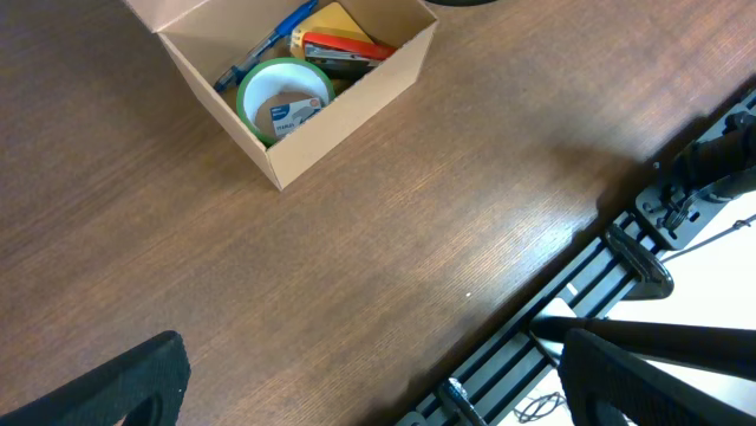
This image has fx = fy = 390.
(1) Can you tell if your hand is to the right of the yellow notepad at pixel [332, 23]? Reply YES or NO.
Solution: YES
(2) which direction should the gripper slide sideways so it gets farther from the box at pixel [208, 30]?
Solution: right
